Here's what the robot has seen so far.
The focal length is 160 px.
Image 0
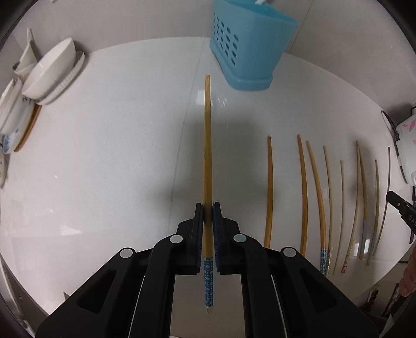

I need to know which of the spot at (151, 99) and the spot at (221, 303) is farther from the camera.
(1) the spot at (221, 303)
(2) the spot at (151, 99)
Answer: 2
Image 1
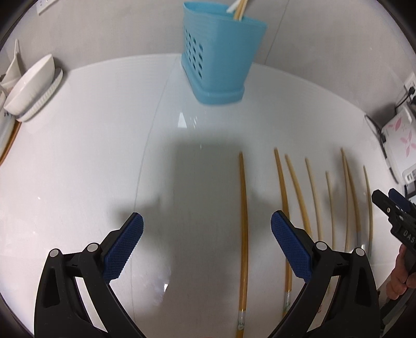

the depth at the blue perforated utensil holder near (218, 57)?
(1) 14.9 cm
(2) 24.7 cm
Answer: 1
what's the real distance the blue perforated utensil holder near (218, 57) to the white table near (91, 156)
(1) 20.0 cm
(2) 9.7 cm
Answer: 1
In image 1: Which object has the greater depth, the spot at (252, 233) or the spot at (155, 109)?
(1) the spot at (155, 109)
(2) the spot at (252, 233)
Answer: 1
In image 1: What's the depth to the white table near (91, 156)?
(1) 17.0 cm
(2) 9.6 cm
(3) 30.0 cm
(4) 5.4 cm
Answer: 1
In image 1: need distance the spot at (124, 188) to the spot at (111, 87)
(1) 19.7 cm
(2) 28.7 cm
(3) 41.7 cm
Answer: 1
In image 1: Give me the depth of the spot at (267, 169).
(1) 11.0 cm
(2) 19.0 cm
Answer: 2
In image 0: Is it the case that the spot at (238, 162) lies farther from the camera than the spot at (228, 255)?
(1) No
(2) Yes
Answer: 2
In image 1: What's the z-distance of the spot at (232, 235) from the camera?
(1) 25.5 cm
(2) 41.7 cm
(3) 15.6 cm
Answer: 3
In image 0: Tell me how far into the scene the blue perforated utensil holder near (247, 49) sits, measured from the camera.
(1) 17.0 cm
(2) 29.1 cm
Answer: 1
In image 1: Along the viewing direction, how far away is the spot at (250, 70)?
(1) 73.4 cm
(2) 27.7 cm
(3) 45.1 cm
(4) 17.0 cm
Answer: 2
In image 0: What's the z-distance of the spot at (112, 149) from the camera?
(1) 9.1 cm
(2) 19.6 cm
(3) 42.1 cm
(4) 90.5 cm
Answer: 2
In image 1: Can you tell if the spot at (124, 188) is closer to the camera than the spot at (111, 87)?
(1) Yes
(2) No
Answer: 1
